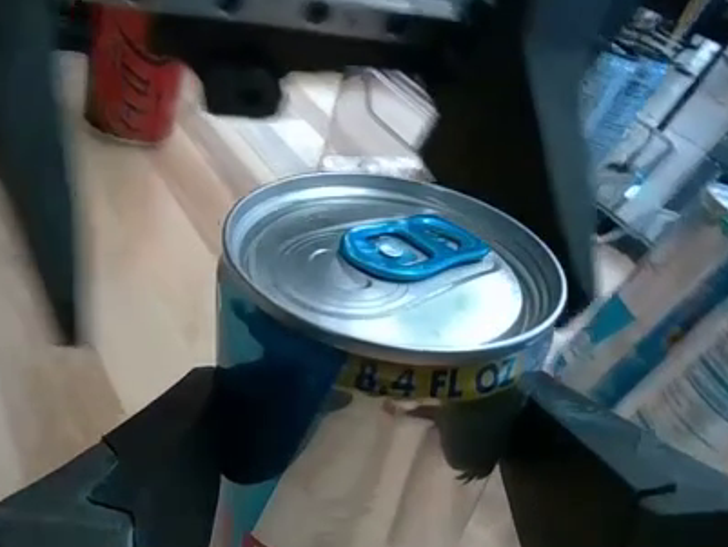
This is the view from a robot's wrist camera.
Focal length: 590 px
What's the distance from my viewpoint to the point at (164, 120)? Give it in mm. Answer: Approx. 409 millimetres
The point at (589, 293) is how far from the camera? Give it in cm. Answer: Approx. 10.9 centimetres
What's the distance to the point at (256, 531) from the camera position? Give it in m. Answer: Approx. 0.090 metres
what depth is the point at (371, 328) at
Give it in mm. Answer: Approx. 75 millimetres
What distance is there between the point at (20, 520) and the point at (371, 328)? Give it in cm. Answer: Approx. 4.6 centimetres
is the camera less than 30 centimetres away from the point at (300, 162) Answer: No
